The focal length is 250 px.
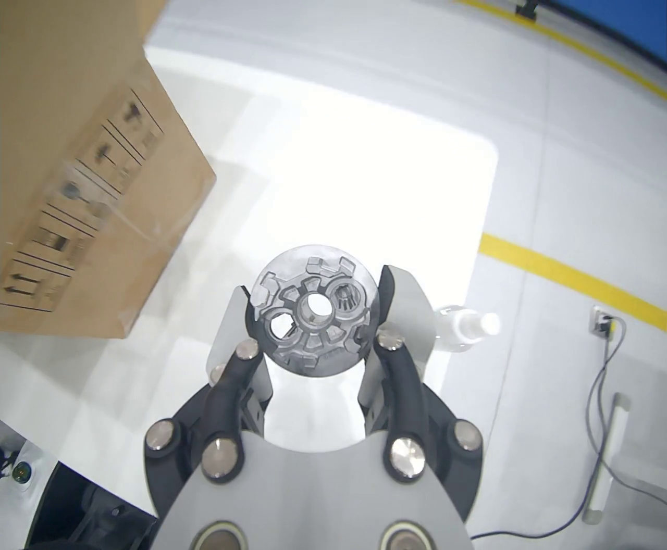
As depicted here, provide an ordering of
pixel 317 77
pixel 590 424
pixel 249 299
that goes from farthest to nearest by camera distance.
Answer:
pixel 317 77 → pixel 590 424 → pixel 249 299

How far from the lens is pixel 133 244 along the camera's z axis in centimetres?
25.6

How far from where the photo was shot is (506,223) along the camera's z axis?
1025 mm

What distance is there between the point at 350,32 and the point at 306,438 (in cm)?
183.1

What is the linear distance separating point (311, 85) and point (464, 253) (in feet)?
1.111

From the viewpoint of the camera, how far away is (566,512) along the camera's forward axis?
0.768 metres

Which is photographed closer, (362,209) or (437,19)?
(362,209)

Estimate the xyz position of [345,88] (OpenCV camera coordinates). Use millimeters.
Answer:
(112, -932, 1164)

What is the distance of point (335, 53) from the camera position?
1215 mm

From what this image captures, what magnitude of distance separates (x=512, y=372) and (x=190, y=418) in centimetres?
112.9

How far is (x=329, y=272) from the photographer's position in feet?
0.373

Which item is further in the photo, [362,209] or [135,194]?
[362,209]

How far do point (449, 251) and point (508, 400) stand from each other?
0.872m

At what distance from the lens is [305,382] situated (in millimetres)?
283

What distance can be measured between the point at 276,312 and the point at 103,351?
1.007ft

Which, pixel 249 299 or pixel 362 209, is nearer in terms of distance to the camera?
pixel 249 299

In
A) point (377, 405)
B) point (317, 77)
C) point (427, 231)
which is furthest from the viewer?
point (317, 77)

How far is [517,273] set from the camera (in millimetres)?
974

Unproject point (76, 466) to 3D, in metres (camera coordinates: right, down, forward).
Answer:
(-0.275, 0.207, 0.263)

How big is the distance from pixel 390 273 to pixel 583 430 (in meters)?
1.302

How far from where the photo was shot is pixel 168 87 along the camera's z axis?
1.220 feet

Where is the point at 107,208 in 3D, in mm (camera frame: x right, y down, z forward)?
(-189, -63, 213)

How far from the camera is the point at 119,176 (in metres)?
0.211
